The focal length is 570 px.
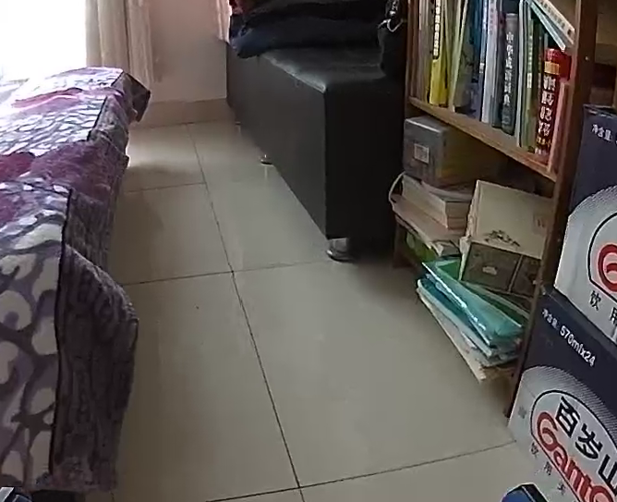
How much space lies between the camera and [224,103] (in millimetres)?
2433

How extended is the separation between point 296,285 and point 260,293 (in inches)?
3.19

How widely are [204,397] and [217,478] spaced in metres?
0.168

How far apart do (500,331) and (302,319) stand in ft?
1.290

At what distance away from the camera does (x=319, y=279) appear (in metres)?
1.164

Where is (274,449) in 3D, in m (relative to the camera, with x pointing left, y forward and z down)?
(0.044, 0.738, 0.267)

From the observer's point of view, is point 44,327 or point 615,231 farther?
point 615,231

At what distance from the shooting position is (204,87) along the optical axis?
7.894 ft

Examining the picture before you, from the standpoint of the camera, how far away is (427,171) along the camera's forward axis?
102.1 centimetres

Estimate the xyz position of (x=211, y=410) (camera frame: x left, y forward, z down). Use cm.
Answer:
(14.3, 80.4, 23.1)

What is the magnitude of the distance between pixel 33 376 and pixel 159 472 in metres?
0.298

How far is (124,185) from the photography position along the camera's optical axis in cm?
170.6

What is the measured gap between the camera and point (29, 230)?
529 mm

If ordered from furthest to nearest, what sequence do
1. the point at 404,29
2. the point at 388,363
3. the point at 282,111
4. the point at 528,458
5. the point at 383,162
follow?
the point at 282,111 → the point at 383,162 → the point at 404,29 → the point at 388,363 → the point at 528,458

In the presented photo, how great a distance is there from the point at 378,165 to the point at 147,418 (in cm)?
64.4

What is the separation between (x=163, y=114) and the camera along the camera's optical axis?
2.369 m

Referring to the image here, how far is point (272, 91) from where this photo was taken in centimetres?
146.5

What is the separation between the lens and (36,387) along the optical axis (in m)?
0.459

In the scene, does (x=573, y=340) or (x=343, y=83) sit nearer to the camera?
(x=573, y=340)

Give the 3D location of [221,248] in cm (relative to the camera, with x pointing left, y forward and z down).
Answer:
(19.7, 128.9, -0.8)

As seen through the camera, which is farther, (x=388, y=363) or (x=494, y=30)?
(x=388, y=363)

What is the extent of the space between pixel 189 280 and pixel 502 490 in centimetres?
74.2

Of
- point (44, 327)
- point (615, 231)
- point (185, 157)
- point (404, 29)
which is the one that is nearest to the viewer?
point (44, 327)
